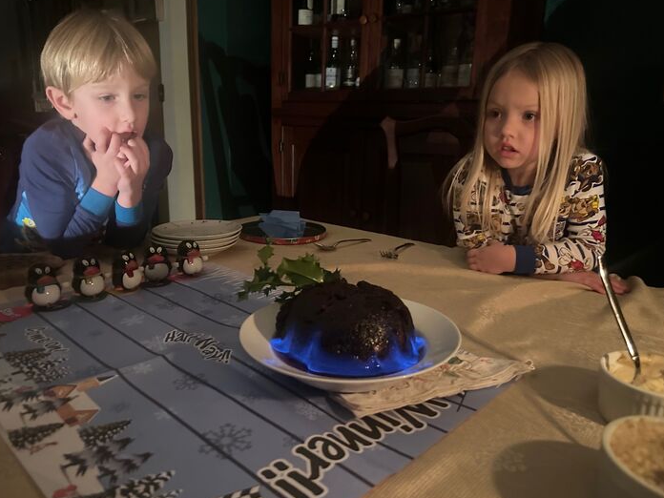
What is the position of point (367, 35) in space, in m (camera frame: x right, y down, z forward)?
(0.16, -0.93, 2.20)

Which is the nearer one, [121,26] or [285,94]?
[121,26]

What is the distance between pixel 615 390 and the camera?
0.51 m

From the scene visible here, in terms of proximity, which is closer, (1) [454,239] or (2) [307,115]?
(1) [454,239]

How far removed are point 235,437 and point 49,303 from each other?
47 cm

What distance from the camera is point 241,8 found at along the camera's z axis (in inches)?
104

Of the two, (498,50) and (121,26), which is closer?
(121,26)

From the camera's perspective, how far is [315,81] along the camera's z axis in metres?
2.47

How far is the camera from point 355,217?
2.39m

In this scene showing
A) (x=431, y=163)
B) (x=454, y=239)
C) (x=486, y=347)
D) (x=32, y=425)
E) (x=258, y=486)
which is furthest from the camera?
(x=431, y=163)

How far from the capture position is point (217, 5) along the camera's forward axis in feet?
8.26

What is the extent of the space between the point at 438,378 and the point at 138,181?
879 millimetres

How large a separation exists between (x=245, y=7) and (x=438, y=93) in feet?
4.18

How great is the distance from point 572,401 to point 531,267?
0.52m

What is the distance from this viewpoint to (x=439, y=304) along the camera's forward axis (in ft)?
2.87

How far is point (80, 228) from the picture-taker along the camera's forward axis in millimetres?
1085

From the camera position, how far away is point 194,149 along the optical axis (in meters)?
1.48

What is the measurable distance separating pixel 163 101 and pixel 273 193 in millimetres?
1411

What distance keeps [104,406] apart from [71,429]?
44 mm

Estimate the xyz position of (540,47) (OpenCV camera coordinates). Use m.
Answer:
(0.51, -0.49, 1.24)

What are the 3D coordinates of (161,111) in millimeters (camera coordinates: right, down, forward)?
(-425, -344, 1257)

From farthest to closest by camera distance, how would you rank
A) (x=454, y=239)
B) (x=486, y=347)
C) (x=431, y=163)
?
(x=431, y=163)
(x=454, y=239)
(x=486, y=347)

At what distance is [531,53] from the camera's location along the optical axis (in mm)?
1209
